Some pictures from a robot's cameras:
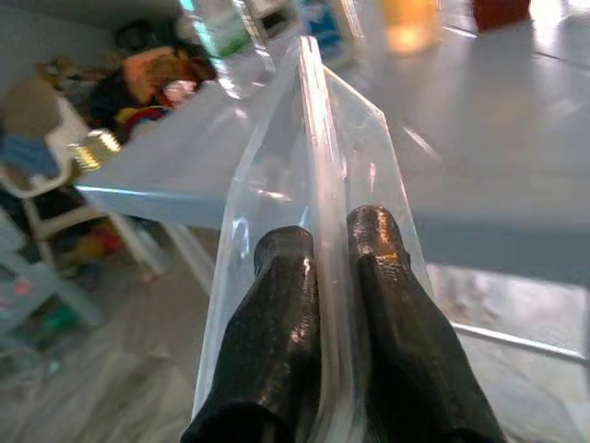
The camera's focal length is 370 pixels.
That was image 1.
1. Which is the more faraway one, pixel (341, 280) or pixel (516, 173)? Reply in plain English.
I'd go with pixel (516, 173).
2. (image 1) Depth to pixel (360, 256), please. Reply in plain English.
It's 2.9 inches away.
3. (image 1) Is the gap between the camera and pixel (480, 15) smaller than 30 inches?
Yep.
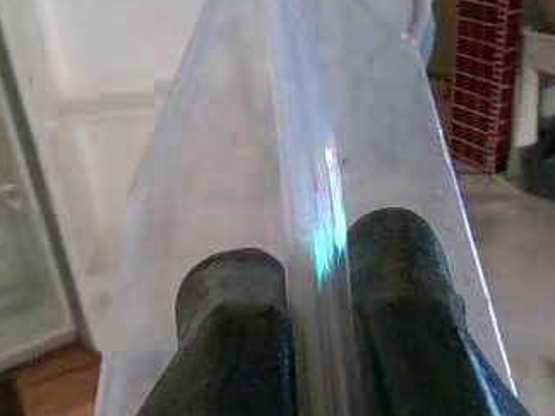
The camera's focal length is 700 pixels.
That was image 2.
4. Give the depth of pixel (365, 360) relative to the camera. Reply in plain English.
I'd say 2.8 inches.
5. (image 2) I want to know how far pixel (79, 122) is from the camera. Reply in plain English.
31.6 inches, roughly.
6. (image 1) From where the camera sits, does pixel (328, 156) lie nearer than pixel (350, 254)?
Nope.
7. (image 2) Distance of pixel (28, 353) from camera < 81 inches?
Yep.
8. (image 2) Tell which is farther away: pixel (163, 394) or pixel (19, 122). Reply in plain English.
That's pixel (19, 122).
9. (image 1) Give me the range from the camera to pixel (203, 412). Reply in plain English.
Roughly 2.3 inches.
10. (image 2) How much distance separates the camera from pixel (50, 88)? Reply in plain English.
31.9 inches, roughly.
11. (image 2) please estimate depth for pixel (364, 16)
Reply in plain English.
The depth is 6.4 inches.
